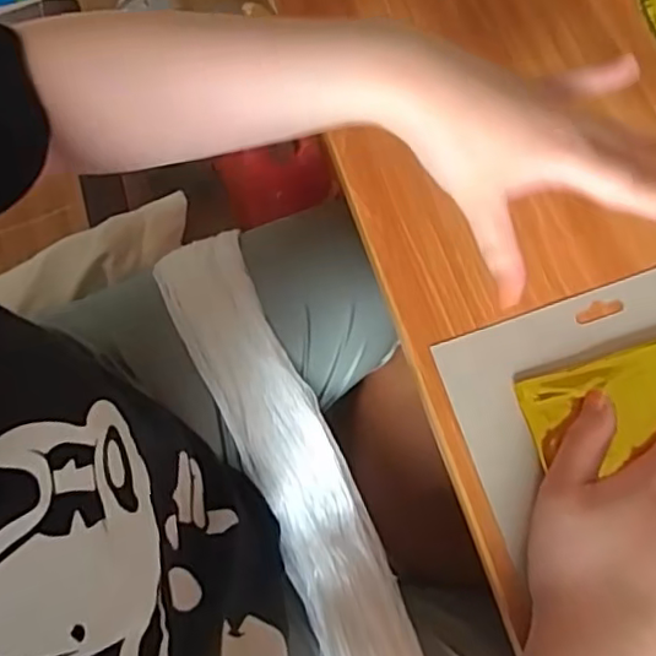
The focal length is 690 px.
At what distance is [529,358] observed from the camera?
1.225 feet

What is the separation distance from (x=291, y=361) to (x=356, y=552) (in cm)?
15.9

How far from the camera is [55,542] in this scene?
0.280 meters

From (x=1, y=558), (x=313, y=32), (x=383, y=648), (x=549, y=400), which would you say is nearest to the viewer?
(x=1, y=558)

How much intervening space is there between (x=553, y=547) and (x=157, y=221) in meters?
0.524

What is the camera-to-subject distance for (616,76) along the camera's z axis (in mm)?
353

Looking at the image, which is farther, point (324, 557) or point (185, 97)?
point (324, 557)

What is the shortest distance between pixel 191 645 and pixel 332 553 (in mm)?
228

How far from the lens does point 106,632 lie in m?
0.282

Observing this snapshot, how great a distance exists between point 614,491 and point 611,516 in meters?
0.016

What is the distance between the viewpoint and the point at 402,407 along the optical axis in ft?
2.140

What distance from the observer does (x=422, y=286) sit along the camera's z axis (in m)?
0.387

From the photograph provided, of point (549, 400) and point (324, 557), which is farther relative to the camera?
point (324, 557)

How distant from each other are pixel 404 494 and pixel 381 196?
1.015ft

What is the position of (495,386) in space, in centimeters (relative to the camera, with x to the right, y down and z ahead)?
(9.1, 2.9, 37.1)

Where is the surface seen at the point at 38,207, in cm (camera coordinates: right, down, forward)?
(-30.5, -13.4, 75.0)

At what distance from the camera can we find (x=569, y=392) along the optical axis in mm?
364

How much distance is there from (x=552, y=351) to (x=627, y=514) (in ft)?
0.296

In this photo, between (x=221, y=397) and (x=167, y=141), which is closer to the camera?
(x=167, y=141)

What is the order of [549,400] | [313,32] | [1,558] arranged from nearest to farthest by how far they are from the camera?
[1,558], [313,32], [549,400]

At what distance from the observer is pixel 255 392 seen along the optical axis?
57.2 cm

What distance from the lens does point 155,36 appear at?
0.348m

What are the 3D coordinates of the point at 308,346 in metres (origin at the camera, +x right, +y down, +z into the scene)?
(-0.014, 0.011, 0.592)
